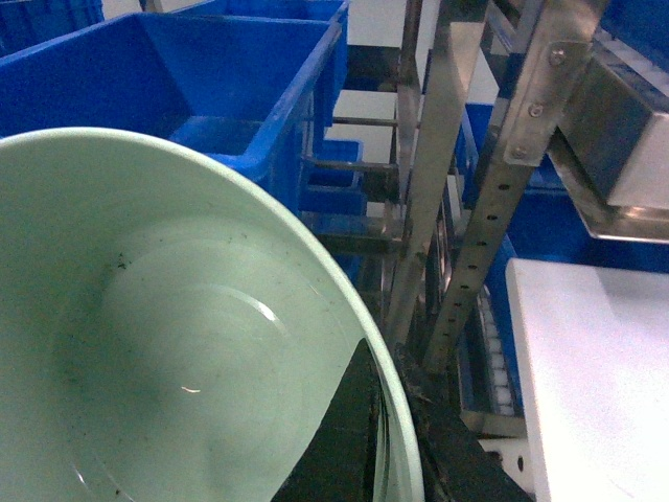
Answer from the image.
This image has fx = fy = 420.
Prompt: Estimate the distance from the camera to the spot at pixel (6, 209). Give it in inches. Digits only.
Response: 3.4

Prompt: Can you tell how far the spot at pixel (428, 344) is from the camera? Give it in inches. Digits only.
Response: 30.0

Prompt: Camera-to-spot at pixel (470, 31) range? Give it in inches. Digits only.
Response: 15.6

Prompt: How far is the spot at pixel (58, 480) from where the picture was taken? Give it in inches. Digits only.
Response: 4.2

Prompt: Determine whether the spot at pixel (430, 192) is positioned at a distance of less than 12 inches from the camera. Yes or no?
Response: no

